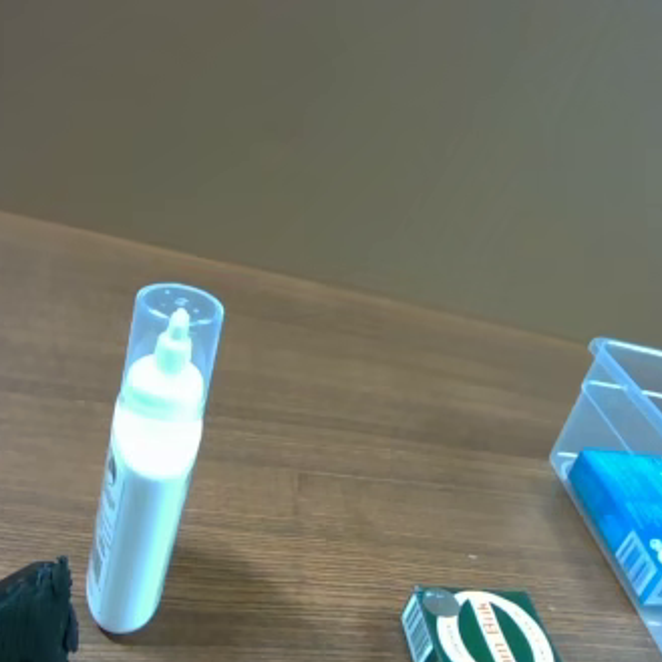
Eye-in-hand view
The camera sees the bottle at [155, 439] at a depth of 9 inches.
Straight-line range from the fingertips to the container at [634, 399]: 14 inches.
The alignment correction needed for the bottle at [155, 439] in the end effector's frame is 3 inches to the left and 2 inches down.
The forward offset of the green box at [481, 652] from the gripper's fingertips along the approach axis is 5 inches.
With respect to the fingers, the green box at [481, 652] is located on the right.
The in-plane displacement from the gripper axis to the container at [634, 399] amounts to 6 inches to the right and 5 inches down.
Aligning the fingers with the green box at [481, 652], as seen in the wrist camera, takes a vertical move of 6 inches down.
